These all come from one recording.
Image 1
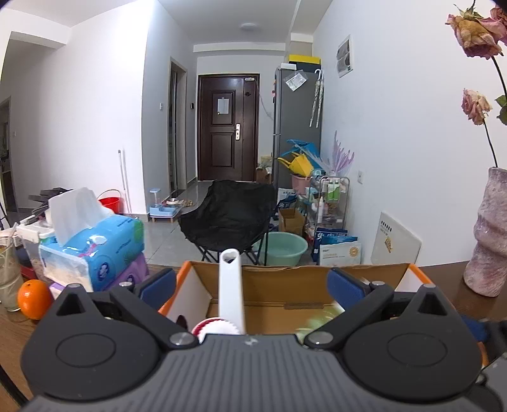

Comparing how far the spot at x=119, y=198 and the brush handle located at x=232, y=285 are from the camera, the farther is the spot at x=119, y=198.
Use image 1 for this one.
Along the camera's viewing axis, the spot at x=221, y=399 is 0.04 metres out.
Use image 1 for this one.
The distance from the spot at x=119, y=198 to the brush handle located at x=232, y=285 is 2.64 metres.
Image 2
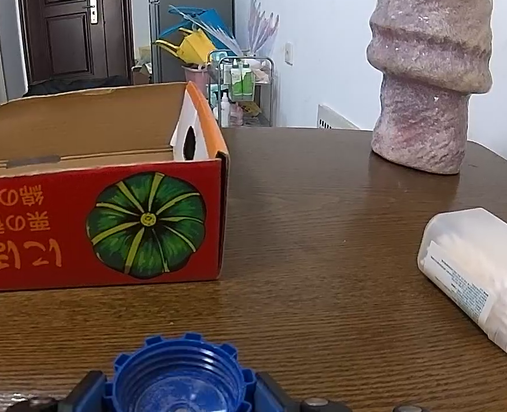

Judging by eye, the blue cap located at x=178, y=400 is 0.13 metres from the camera.
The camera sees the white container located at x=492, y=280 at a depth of 0.20 metres.
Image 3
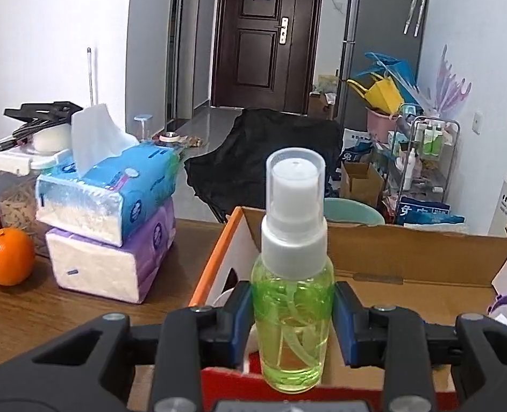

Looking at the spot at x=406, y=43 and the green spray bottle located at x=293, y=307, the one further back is the spot at x=406, y=43.
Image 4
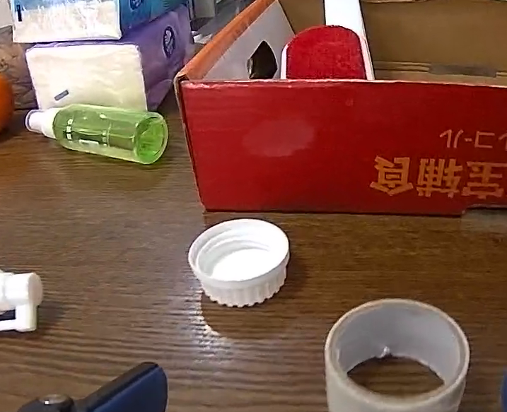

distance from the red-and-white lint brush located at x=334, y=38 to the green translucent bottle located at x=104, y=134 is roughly 0.15 metres
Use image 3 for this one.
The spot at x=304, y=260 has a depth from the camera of 0.12 metres.
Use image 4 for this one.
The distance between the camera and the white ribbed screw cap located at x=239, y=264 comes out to 0.22 metres.
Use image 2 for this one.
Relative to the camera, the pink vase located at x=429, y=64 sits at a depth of 0.37 metres.
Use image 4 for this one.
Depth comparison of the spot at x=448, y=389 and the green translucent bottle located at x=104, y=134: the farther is the green translucent bottle located at x=104, y=134.
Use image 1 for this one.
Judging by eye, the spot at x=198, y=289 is 0.30 metres from the camera.
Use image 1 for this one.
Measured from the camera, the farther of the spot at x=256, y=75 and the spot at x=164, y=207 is the spot at x=256, y=75.
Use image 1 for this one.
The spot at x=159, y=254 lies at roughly 1.88 metres from the camera.
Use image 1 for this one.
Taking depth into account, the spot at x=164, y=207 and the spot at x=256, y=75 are 2.96 metres apart.
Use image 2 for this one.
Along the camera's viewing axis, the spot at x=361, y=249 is 0.27 metres out.
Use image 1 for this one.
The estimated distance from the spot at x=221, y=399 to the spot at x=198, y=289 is 0.27 metres.
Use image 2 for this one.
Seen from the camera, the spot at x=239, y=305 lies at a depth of 0.21 metres.
